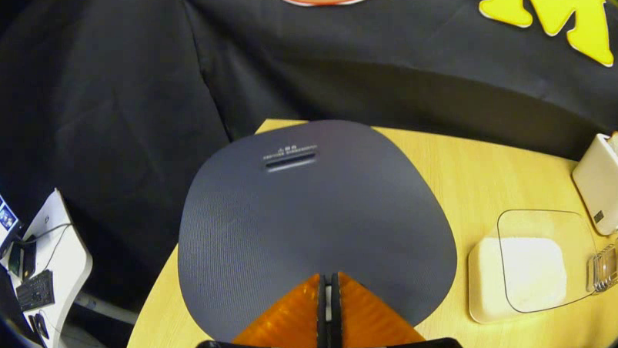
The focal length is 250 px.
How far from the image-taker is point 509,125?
39.8cm

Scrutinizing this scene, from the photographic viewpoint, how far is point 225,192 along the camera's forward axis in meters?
0.21

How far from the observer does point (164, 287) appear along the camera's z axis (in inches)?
13.04

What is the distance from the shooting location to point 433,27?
335 millimetres

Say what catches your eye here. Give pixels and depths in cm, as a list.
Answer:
- rice cooker (309, 210): 18.3 cm

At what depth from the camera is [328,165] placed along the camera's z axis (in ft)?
0.71

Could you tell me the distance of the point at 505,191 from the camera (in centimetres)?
35.5

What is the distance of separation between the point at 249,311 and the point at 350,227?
9.6 centimetres

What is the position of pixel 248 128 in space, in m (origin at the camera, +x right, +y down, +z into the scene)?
(-0.200, -0.167, 0.772)

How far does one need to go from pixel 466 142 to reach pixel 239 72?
0.64 m

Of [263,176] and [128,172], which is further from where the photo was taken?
[128,172]

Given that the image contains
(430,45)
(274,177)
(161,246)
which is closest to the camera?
(274,177)

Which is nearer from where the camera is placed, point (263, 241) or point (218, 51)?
point (263, 241)

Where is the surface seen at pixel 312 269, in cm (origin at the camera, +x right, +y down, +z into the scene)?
(0.2, 7.0, 14.8)

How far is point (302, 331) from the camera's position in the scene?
78 mm

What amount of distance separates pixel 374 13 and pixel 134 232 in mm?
1023

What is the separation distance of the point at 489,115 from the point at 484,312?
0.44 metres

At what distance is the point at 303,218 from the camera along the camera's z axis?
180 mm
